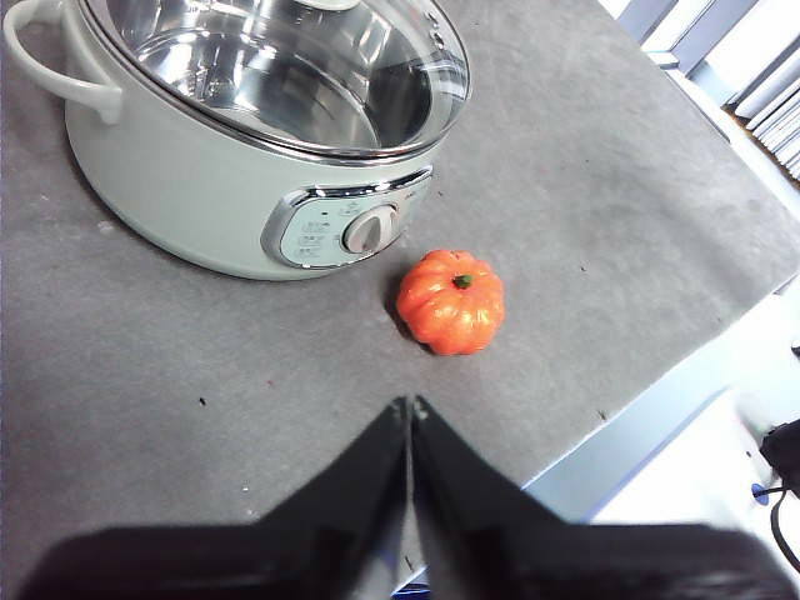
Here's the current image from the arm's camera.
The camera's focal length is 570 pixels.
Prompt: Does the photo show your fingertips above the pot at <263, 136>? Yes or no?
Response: no

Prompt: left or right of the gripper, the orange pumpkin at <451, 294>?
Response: right

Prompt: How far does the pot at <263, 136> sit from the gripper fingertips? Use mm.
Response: 203

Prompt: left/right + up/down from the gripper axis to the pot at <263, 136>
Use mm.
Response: 74 to the left, then 49 up

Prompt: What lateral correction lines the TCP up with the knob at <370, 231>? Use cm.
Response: 2.5 to the left

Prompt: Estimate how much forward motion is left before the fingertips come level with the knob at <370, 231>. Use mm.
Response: 239

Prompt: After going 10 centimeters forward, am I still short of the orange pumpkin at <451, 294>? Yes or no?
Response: yes

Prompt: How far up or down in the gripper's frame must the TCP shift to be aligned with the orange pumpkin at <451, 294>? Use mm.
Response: 71 down

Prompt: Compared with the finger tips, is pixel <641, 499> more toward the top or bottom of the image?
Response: bottom

